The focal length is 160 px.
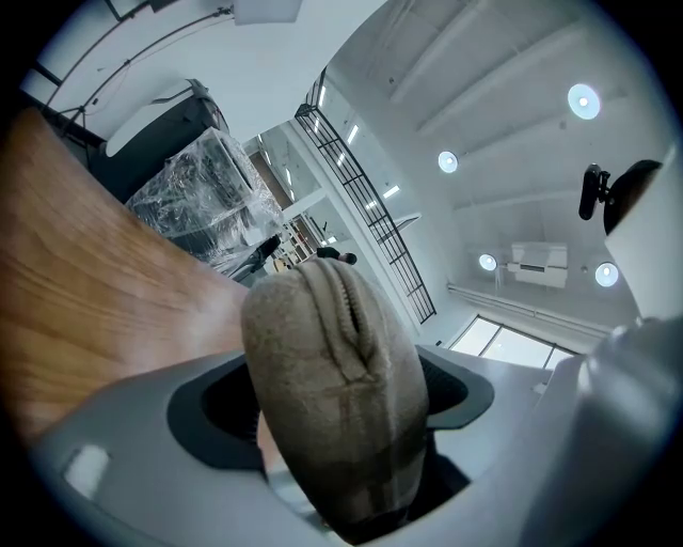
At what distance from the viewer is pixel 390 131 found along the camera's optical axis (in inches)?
146.88

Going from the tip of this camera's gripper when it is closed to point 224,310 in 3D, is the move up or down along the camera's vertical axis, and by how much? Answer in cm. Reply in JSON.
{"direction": "down", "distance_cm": 6.6}

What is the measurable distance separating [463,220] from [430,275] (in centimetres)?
198.1

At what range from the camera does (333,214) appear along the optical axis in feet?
13.48

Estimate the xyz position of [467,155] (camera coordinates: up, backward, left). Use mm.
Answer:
(2852, -2849, -3148)

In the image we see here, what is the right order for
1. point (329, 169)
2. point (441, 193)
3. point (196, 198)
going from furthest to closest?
point (441, 193) → point (329, 169) → point (196, 198)

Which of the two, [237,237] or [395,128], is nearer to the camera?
[237,237]

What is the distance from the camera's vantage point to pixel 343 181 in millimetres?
3974

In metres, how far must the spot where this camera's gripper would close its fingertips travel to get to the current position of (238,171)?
0.65

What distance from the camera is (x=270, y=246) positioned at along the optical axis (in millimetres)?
1536

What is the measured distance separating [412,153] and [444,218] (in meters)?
2.18

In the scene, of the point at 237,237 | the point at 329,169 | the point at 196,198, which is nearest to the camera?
the point at 196,198

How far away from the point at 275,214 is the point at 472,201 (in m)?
5.02

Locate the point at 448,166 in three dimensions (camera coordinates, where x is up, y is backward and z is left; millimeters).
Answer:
(2387, -2888, -2467)

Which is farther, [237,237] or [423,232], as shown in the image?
[423,232]

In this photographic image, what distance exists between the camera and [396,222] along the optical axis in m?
4.88

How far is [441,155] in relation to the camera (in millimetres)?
2849

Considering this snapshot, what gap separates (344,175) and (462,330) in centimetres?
552.3

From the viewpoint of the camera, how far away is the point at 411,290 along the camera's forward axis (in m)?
4.72

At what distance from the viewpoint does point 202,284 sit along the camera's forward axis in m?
0.38

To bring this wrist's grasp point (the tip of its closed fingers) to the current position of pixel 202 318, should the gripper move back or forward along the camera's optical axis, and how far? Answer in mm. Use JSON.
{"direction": "forward", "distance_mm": 201}

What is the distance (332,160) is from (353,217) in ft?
5.63

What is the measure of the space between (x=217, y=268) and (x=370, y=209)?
13.957 feet

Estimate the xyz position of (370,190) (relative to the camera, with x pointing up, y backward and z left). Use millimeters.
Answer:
(2248, -4213, -854)

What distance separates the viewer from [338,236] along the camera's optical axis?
465.2cm

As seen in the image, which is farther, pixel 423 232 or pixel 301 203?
pixel 423 232

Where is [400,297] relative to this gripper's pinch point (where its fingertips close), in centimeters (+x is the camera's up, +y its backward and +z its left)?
(-70.9, -429.8, -171.2)
